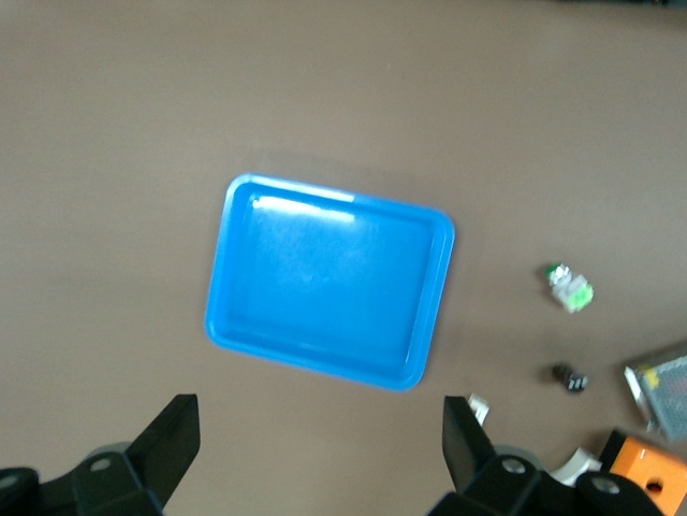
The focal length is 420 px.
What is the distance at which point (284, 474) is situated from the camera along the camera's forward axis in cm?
66.1

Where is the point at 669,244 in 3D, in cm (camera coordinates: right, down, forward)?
(44.2, -2.5, 56.6)

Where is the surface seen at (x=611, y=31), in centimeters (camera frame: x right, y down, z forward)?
(35.5, -31.0, 55.4)

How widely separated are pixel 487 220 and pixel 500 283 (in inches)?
3.60

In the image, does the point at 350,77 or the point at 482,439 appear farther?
the point at 350,77

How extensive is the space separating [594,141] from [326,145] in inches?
14.66

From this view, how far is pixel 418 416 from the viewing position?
62.7 centimetres

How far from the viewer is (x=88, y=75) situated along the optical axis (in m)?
0.65

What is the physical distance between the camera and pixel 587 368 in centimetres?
59.2

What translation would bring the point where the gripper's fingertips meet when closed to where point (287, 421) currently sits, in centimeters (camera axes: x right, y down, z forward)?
(-8.4, 18.8, 48.9)

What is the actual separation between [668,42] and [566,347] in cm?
42.9

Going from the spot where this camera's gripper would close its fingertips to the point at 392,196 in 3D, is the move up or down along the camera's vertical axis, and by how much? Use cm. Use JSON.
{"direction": "up", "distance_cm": 15.9}

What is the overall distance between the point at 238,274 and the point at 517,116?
467mm

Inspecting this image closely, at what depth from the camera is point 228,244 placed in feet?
2.03

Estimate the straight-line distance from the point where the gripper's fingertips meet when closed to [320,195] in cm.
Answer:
45.5

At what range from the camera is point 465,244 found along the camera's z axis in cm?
59.9

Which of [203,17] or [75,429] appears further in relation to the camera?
[75,429]

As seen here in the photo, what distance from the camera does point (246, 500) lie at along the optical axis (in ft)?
2.21

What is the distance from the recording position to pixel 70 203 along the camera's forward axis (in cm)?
67.0

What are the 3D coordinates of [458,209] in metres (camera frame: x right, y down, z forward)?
(0.161, -0.077, 0.597)

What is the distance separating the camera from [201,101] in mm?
631

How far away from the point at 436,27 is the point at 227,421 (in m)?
0.67

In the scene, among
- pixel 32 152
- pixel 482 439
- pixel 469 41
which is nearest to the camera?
pixel 482 439

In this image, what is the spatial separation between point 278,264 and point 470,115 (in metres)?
0.35

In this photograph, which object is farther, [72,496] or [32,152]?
[32,152]

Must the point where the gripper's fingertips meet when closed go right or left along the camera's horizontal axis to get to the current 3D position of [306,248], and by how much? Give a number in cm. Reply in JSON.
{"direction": "left", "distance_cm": 5.1}

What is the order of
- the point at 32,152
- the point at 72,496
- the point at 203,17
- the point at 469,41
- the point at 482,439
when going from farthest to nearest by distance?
the point at 32,152 → the point at 203,17 → the point at 469,41 → the point at 482,439 → the point at 72,496
